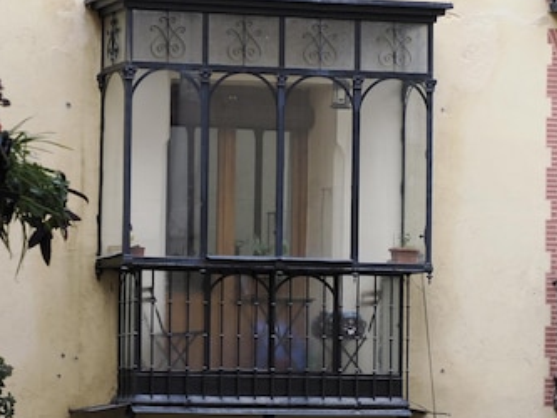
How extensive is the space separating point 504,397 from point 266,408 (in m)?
2.24

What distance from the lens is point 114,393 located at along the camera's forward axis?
65.9 feet

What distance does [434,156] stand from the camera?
20.9 metres

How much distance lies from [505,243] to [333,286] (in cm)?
171

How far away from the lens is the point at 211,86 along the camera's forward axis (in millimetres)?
20121

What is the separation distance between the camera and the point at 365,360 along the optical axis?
20.2 meters

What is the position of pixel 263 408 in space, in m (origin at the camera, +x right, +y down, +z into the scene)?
(-0.13, 1.69, 19.85)

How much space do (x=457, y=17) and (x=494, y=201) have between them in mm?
1690

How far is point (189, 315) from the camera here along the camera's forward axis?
20.0 metres

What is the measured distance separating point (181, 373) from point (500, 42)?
4.21 meters

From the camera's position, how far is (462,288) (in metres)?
20.8

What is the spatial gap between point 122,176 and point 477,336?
3.47 metres

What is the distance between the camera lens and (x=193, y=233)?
66.2 ft

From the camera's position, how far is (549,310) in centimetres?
2083

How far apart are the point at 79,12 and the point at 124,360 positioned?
305 centimetres

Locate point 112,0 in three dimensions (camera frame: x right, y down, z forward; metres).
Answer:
(-1.41, -1.77, 20.03)

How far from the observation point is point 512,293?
68.3ft

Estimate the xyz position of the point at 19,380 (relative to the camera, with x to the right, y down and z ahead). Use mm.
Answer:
(-2198, 1455, 19968)
